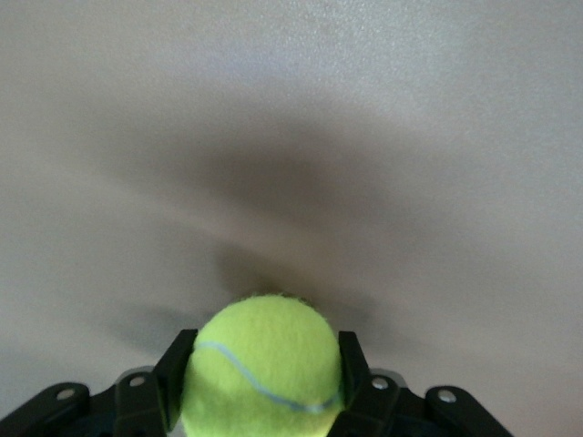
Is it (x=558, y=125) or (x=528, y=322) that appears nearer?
(x=558, y=125)

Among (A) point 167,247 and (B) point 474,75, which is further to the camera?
(A) point 167,247

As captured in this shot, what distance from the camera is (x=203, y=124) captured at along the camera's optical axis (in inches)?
5.41

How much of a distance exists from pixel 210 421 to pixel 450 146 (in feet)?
0.435

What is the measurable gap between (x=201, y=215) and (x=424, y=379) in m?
0.136

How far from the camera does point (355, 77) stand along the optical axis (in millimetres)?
129

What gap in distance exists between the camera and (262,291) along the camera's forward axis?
6.40 inches

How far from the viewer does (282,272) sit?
15.9 cm

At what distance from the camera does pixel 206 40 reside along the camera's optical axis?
12.7cm

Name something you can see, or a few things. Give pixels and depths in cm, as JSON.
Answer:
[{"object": "ball", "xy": [262, 365], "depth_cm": 12.2}]

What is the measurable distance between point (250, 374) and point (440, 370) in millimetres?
105

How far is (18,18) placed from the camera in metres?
0.127

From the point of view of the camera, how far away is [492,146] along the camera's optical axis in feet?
0.444

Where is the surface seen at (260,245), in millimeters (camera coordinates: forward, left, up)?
(154, 14, -11)

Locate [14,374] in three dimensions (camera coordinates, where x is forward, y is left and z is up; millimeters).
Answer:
(186, 149, -82)

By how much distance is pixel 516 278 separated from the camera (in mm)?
154

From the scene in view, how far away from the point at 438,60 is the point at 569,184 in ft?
0.241
